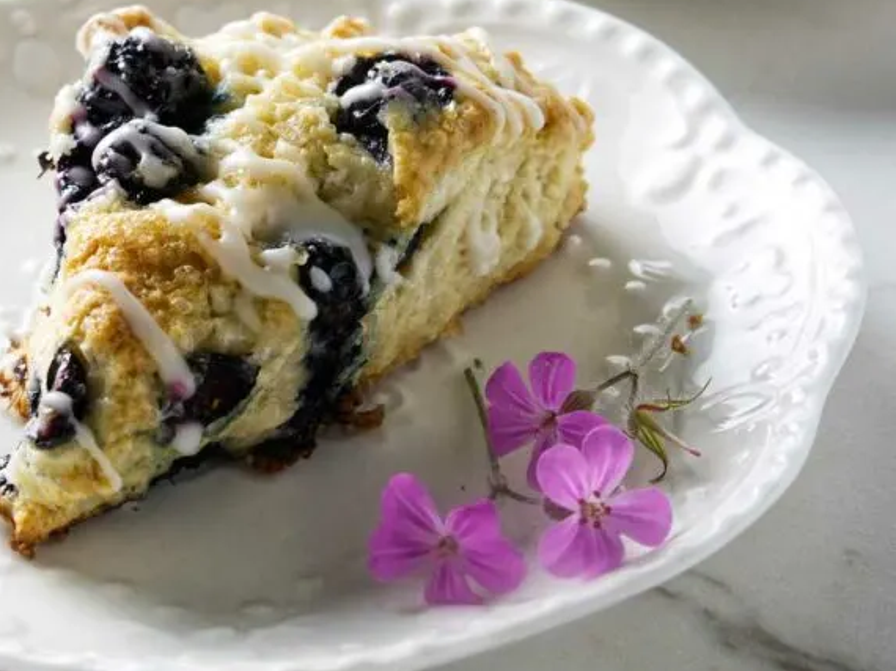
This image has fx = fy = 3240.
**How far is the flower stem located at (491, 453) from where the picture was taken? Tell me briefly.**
Around 0.446 metres.

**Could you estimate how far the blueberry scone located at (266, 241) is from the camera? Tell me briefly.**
About 0.446 metres.

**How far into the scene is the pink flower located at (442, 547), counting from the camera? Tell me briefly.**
The pink flower located at (442, 547) sits about 0.423 metres away.

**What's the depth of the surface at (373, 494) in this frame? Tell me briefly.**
About 0.446 metres from the camera.

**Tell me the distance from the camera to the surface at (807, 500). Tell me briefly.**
That's 0.459 metres.

